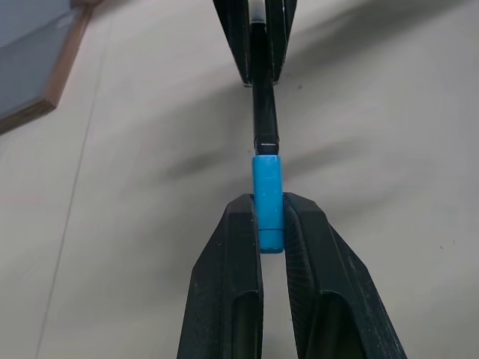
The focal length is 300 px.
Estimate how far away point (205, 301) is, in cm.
6.1
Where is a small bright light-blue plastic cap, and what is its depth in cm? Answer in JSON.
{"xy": [268, 200], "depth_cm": 9.5}
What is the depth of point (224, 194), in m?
0.193
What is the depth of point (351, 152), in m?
0.175
